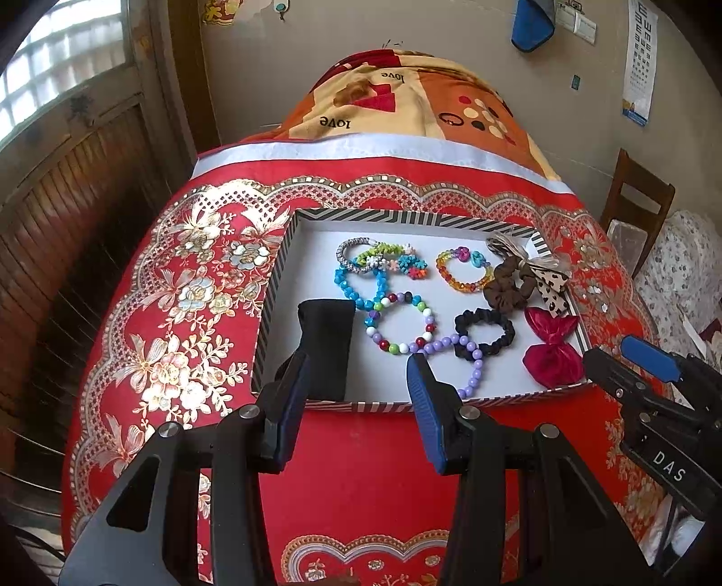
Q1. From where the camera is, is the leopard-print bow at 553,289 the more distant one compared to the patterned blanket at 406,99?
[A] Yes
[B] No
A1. [B] No

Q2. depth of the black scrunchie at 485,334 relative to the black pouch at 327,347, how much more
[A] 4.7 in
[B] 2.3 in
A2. [B] 2.3 in

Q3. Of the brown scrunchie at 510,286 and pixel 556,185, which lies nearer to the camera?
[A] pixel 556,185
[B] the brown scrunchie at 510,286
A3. [B] the brown scrunchie at 510,286

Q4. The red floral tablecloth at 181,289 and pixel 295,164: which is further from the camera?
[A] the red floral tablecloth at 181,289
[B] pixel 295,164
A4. [B] pixel 295,164

